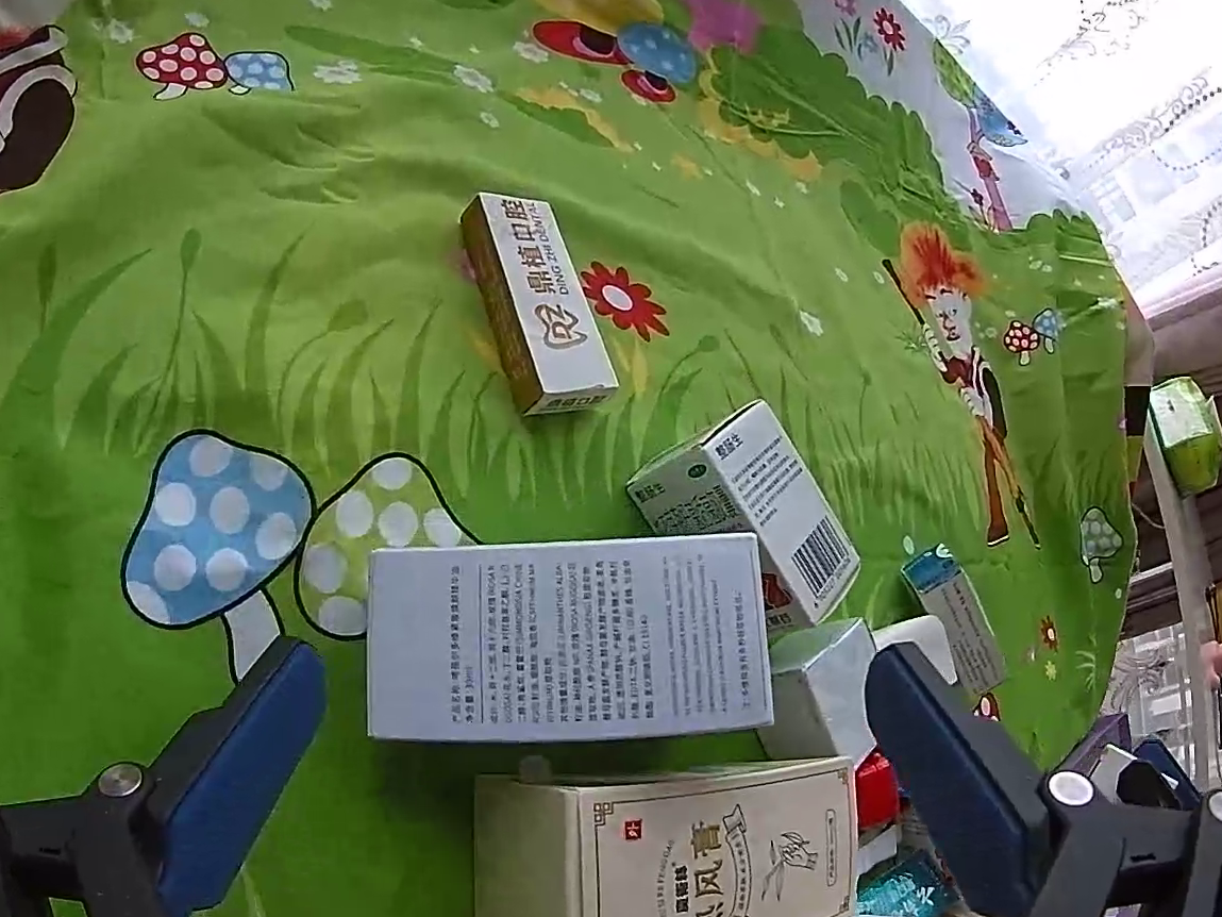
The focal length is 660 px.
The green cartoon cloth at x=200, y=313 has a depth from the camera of 154 millimetres.
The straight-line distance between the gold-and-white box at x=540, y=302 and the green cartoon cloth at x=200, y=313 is 105 millimetres.
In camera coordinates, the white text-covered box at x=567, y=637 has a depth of 127 millimetres.
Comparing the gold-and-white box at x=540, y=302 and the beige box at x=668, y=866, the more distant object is the gold-and-white box.
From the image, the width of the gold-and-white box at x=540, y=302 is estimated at 33 millimetres.
